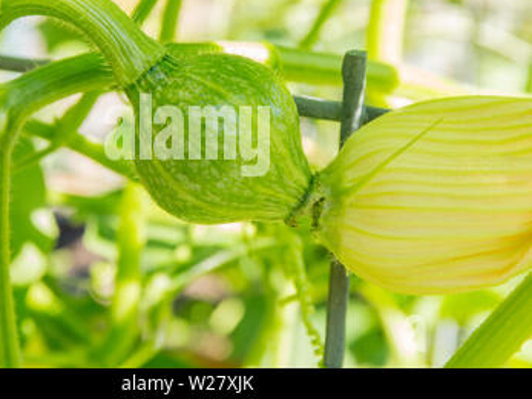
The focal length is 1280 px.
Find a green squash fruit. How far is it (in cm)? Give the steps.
Position in the image: (218, 140)
Endpoints: (143, 74), (296, 206)
Size in the image = √((296 − 143)² + (206 − 74)²) = 202 px
True size ≈ 6.3 cm
Distance from the camera = focal length × true size ÷ size in the image = 1280 × 6.3 ÷ 202 = 39.9 cm
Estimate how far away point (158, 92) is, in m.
0.401
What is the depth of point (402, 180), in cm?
39.9
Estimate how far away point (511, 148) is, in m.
0.397
